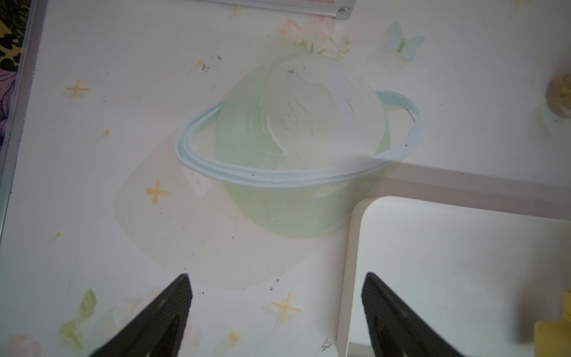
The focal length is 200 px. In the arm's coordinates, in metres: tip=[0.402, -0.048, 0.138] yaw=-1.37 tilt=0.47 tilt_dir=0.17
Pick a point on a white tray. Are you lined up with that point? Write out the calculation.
White tray: pixel (476, 268)
Spot straight below the gripper: (277, 222)
Error right in the picture ≈ 0.225 m
Error up in the picture ≈ -0.052 m
Picture right, in the arm's axes = (cos(yaw), sin(yaw)) = (cos(-1.37), sin(-1.37)) = (0.199, -0.980)
Picture up, in the arm's axes = (-sin(yaw), cos(yaw)) = (0.980, 0.199)
Move = error right * picture right + error up * picture up = 0.225 * (0.199, -0.980) + (-0.052) * (0.980, 0.199) = (-0.006, -0.231) m
New position = tip + move = (0.402, -0.048) + (-0.006, -0.231) = (0.396, -0.279) m
Length of the move = sqrt((-0.006)^2 + (-0.231)^2) = 0.231 m
Lined up (within 0.02 m)? 0.231 >= 0.02, so no
